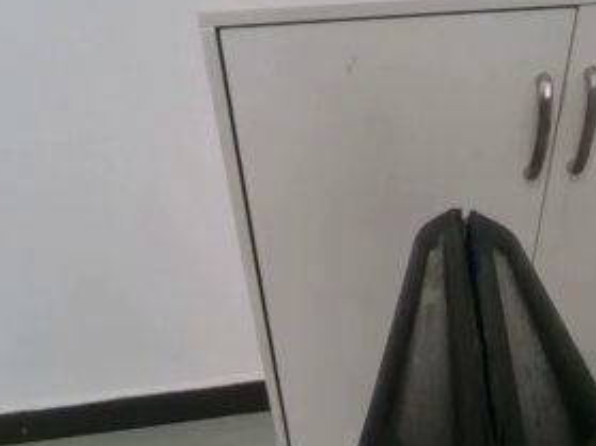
Operator: Give me the range from the camera to the spot at pixel x=272, y=321. A rough figure will do. Answer in a sentence.
Robot: The camera is separated from the spot at pixel x=272, y=321 by 646 millimetres.
Operator: Find the distance between the spot at pixel x=105, y=244 and the camera. A rough figure will do. Answer in a sentence.
Robot: The estimated depth of the spot at pixel x=105, y=244 from the camera is 928 millimetres.
Operator: depth of the spot at pixel x=372, y=3
A rough figure will do. Answer in a sentence.
Robot: The spot at pixel x=372, y=3 lies at roughly 485 millimetres from the camera.
Operator: What's the z-distance of the spot at pixel x=180, y=116 from the camera? A rough figure will do. Answer in a sentence.
Robot: The spot at pixel x=180, y=116 lies at roughly 823 millimetres from the camera.
Operator: For this image, determine the depth of the spot at pixel x=287, y=77. A rough figure will do. Answer in a sentence.
Robot: The distance from the camera to the spot at pixel x=287, y=77 comes out to 508 millimetres.
Operator: Report the depth value at the spot at pixel x=99, y=327. A rough figure will do. Answer in a sentence.
Robot: The spot at pixel x=99, y=327 lies at roughly 1019 millimetres from the camera.
Operator: depth of the spot at pixel x=54, y=393
A rough figure will do. Answer in a sentence.
Robot: The depth at the spot at pixel x=54, y=393 is 1095 millimetres.
Operator: distance the spot at pixel x=105, y=244 and the spot at pixel x=272, y=321
A rough figure will do. Answer in a sentence.
Robot: The real-world distance between the spot at pixel x=105, y=244 and the spot at pixel x=272, y=321 is approximately 361 millimetres.
